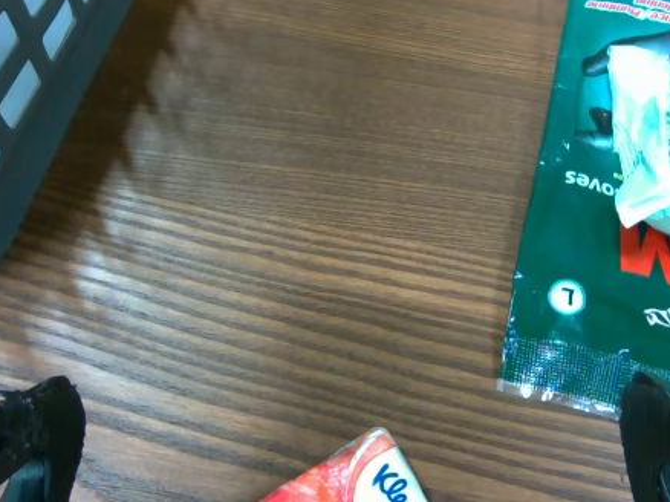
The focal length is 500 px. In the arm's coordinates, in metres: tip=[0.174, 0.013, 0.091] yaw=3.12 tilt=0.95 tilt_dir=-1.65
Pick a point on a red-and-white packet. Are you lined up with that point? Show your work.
Red-and-white packet: at (360, 479)
Where the gripper would land if lowered straight down: (336, 446)
Error right in the picture ≈ 0.008 m
Error up in the picture ≈ -0.012 m
Picture right, in the arm's axes = (cos(yaw), sin(yaw)) = (cos(3.12), sin(3.12)) = (-1.000, 0.022)
Picture up, in the arm's axes = (-sin(yaw), cos(yaw)) = (-0.022, -1.000)
Move = error right × picture right + error up × picture up = 0.008 × (-1.000, 0.022) + (-0.012) × (-0.022, -1.000) = (-0.008, 0.012) m
Target = tip + move = (0.174, 0.013) + (-0.008, 0.012) = (0.166, 0.025) m
Length of the move = √((-0.008)² + 0.012²) = 0.014 m
Lined up (within 0.02 m)? 0.014 < 0.02, so yes
